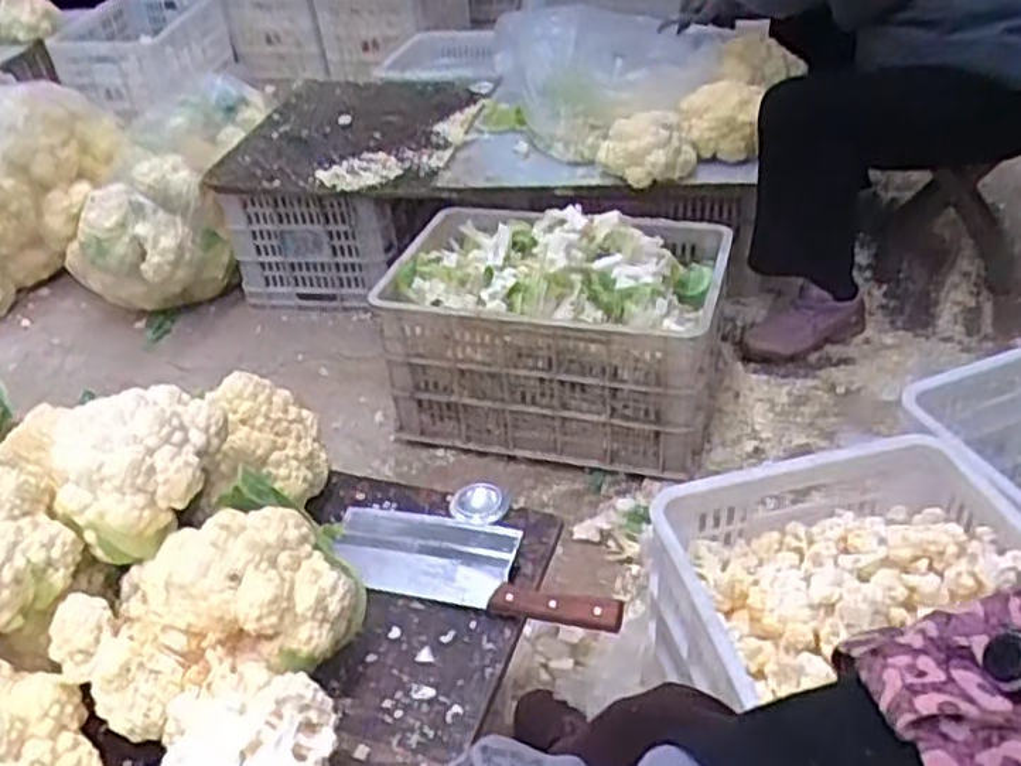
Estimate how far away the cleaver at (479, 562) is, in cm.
89.1
